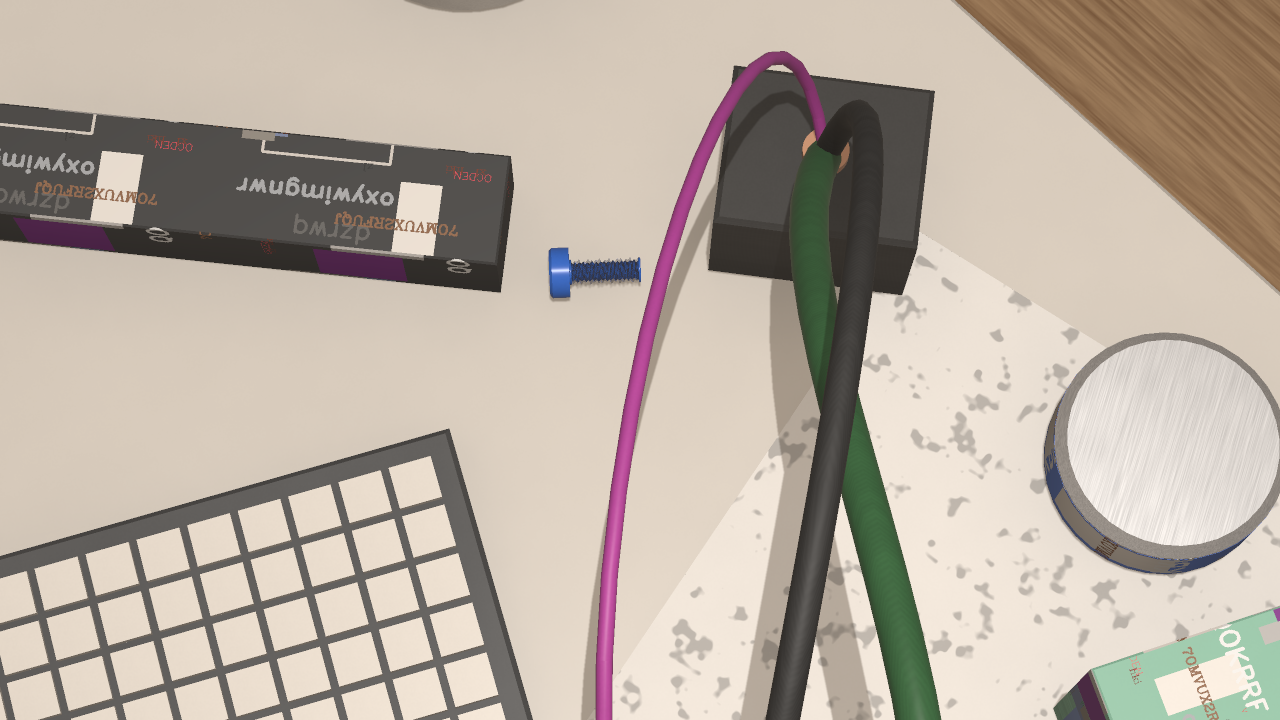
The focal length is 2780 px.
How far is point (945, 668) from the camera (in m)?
1.020
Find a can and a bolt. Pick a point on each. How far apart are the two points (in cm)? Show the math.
Can: at (1164, 453), depth ≈ 100.6 cm
Bolt: at (586, 271), depth ≈ 104.7 cm
Offset across the image ≈ 22.0 cm
Depth offset = 104.7 - 100.6 = 4.1 cm
Straight-line distance = sqrt(offset across the image^2 + depth offset^2) = sqrt(22.0^2 + 4.1^2) = 22.4 cm
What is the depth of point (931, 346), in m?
1.053
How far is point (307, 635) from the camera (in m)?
1.005
